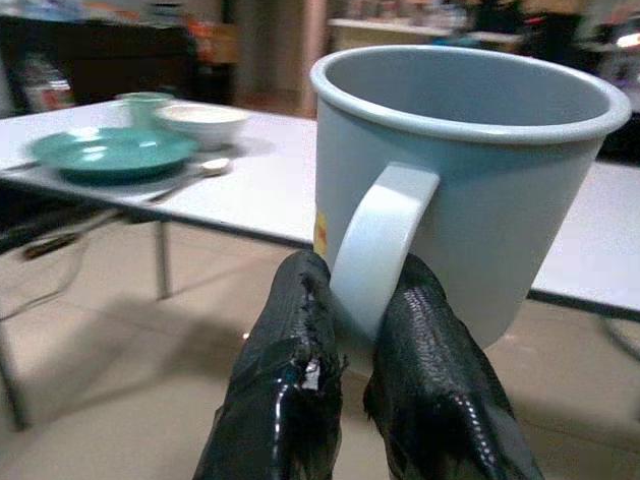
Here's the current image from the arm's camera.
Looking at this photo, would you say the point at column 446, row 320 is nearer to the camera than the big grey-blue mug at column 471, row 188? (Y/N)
Y
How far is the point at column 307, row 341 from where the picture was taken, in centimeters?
6.1 centimeters
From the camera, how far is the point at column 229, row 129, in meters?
0.711 meters
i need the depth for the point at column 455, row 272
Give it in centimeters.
10.6 centimeters
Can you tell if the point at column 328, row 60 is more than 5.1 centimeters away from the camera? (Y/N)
Y
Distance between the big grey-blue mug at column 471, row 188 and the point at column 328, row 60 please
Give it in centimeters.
6.0 centimeters
